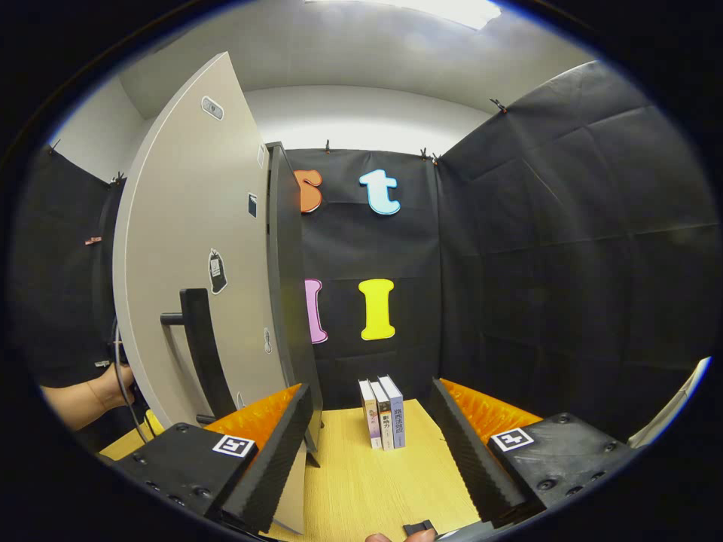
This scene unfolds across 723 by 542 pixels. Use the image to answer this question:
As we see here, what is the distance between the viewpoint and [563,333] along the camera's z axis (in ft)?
1.451

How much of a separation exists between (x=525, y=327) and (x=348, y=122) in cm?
136.7

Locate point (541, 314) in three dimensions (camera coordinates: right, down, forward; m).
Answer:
(0.501, 0.134, 0.527)

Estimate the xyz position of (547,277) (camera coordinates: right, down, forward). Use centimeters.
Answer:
(50.6, 1.6, 51.3)

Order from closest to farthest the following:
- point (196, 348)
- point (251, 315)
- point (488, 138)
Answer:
point (196, 348)
point (251, 315)
point (488, 138)

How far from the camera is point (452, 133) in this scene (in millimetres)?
1209

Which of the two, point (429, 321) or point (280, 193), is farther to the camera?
point (429, 321)

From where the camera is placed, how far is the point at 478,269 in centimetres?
80.4

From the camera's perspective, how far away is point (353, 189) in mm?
1006

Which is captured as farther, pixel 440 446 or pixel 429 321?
pixel 429 321

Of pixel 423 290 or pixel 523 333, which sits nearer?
pixel 523 333

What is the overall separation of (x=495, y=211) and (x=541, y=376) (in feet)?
2.021

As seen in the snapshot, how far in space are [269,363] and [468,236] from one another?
0.827 m

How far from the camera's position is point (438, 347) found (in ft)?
3.304

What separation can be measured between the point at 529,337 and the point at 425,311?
50.2 cm

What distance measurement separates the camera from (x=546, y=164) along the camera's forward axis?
18.31 inches

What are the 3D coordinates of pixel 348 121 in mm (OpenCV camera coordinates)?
(-80, -947, 1105)

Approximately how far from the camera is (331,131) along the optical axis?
1.076 metres

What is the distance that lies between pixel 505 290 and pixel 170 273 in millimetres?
807

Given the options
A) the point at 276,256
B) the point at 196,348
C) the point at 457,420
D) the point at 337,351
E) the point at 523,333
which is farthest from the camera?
the point at 337,351

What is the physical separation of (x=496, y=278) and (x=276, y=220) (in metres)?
0.689

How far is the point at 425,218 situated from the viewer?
1051 millimetres

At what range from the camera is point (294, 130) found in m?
1.051
